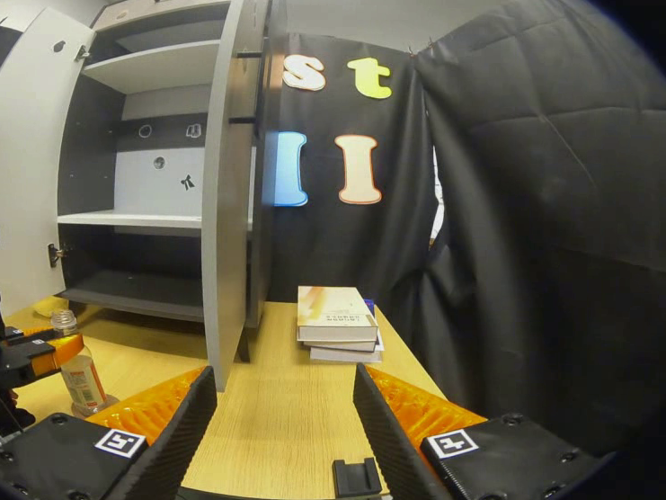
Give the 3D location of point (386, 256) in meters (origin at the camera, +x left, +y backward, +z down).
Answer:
(-0.201, -1.060, 0.028)

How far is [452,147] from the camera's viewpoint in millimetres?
923

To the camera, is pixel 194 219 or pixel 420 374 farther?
pixel 420 374

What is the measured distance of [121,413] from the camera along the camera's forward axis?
7.1cm

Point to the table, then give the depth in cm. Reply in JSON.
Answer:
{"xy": [267, 423], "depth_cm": 40.1}

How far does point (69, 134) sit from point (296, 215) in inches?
29.52

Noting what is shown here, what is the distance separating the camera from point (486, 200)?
2.613 feet

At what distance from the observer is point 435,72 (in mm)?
922

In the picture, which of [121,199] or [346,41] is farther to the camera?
[346,41]

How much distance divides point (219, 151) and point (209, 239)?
0.331 feet

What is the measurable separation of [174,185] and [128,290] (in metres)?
0.345

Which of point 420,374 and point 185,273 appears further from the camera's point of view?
point 185,273

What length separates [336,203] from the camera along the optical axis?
3.239 feet

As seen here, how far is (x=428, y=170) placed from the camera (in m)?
1.046

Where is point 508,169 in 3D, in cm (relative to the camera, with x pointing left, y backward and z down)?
(-52.2, -69.0, -25.8)

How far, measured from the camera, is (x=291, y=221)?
3.105 feet

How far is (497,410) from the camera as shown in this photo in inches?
25.03

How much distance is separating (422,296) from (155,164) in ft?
3.415
